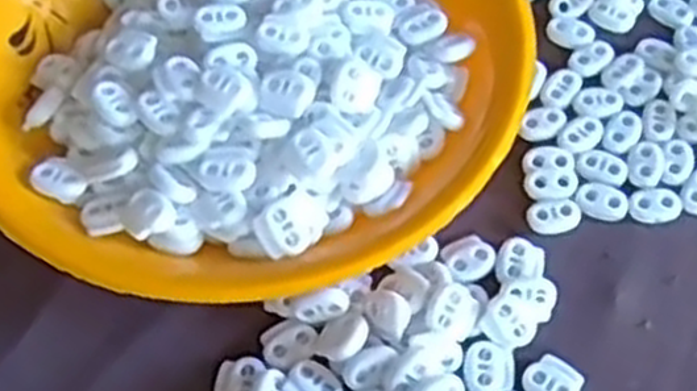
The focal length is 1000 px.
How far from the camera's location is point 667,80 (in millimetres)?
449

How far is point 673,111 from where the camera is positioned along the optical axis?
44.1cm

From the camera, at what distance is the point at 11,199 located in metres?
0.400

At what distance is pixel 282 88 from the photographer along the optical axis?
41.0 centimetres

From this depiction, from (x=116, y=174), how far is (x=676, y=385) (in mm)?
234

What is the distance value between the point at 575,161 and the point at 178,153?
0.553 feet

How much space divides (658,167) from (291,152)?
0.529 feet

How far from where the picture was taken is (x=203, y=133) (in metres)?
0.400

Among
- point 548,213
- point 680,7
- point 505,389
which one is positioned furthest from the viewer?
point 680,7

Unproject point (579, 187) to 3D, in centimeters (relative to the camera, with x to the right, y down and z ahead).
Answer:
(10.0, -0.3, 42.4)

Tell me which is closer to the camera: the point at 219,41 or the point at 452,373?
the point at 452,373

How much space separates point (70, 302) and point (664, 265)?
242 millimetres

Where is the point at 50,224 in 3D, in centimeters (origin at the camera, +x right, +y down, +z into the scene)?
(-11.5, 1.1, 39.7)

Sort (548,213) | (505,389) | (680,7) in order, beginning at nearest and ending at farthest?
(505,389) < (548,213) < (680,7)

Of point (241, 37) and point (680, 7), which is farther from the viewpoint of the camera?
point (680, 7)

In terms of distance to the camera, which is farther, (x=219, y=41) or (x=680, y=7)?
(x=680, y=7)

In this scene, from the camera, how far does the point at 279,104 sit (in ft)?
1.335

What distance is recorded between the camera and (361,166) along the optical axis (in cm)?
39.6

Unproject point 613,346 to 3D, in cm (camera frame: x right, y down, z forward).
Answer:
(10.5, 6.0, 38.6)

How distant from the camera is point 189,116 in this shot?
0.405 metres

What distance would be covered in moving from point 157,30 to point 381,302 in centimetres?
16.1

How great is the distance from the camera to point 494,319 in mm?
389

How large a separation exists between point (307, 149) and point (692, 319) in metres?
0.169
